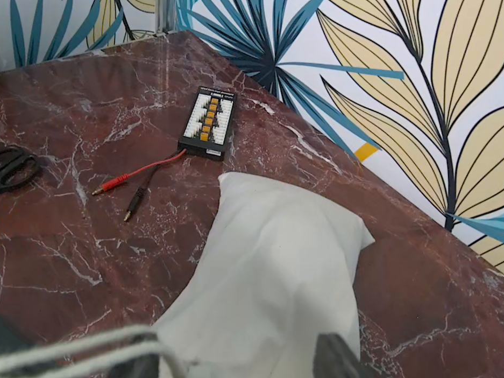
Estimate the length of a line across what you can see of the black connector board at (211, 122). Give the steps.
Actual size ≈ 6.5 cm
Edge pixels: (188, 118), (230, 127)
Size in pixels = √((230 − 188)² + (127 − 118)²) = 43 px
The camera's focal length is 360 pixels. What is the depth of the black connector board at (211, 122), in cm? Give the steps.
Depth = focal length × actual size / size in pixels = 360 × 6.5 / 43 = 54.4 cm
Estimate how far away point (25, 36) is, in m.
0.66
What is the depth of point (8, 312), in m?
0.33
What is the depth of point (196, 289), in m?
0.29
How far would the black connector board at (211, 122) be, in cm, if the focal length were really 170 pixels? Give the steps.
Depth = focal length × actual size / size in pixels = 170 × 6.5 / 43 = 25.7 cm
